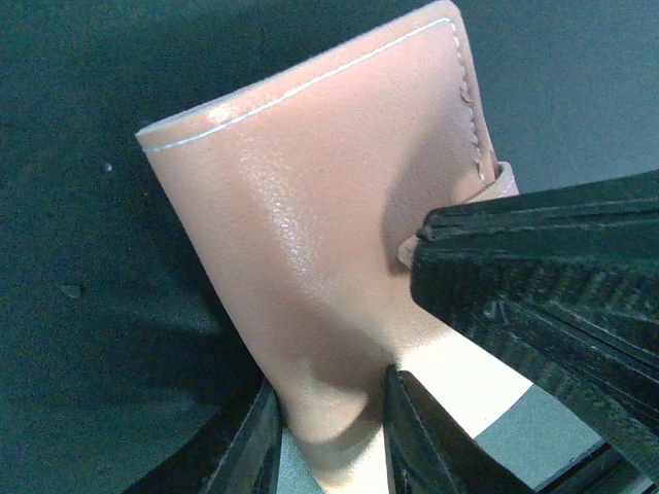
Determine whether pixel (369, 269) is located at a distance greater than 5 cm from the camera. (yes/no) yes
Say the depth of the card holder at (309, 237). (Unit: cm) ~7.2 cm
How big is the depth gap between pixel (639, 171) and pixel (234, 305), in cm? ~7.0 cm
